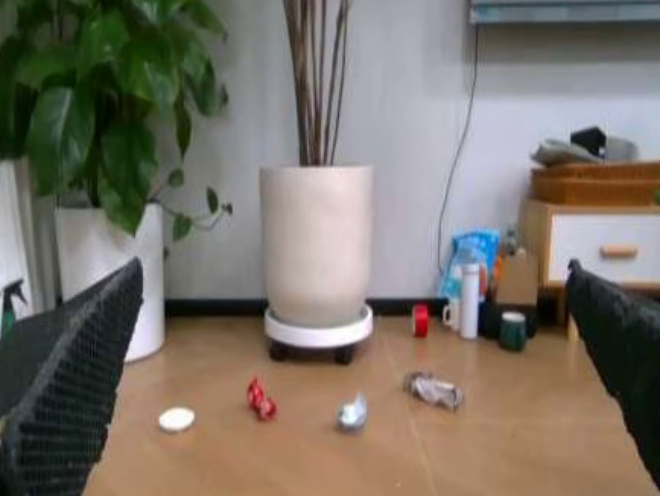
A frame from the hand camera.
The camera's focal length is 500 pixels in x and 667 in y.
Let me check the distance from the surface at (250,43) to the surface at (66,75). 0.79 metres
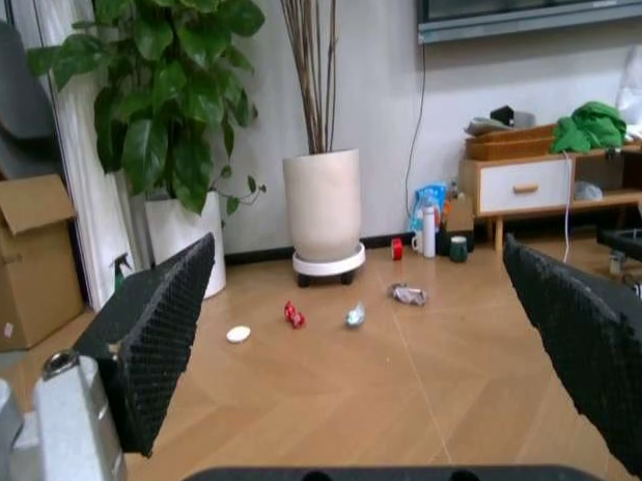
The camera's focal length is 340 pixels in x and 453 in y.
Let me check the distance from the surface at (266,150) to the surface at (588,229). 2.00 metres
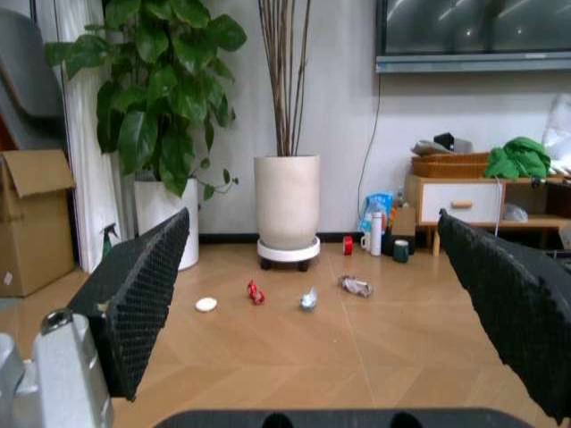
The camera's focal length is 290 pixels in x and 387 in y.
Let me check the distance from the surface at (182,158) to the surface at (377,176). 1.35 metres
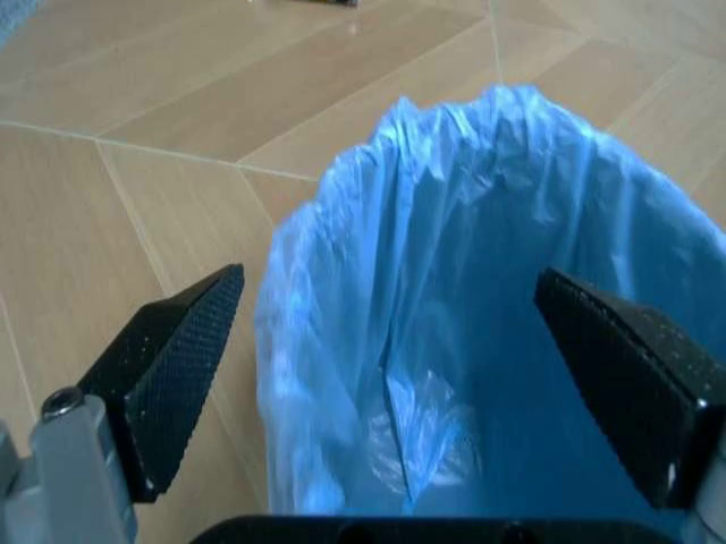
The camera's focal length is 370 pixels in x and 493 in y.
Let me check the distance from the surface at (458,142) to the surface at (456,40). 0.53 metres
